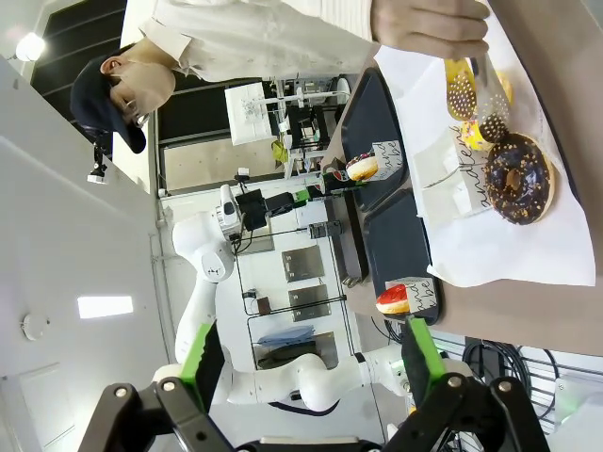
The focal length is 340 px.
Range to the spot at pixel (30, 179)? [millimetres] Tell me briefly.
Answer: Around 1521 mm.
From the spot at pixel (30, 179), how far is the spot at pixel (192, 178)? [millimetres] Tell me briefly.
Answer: approx 2265 mm
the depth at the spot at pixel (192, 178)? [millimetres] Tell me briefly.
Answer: It's about 3740 mm away.
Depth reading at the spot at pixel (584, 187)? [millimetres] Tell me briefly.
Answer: Approximately 241 mm.
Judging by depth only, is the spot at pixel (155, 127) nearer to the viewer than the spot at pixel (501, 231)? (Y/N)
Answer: N
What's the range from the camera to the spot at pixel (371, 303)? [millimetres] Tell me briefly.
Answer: Somewhere near 974 mm.
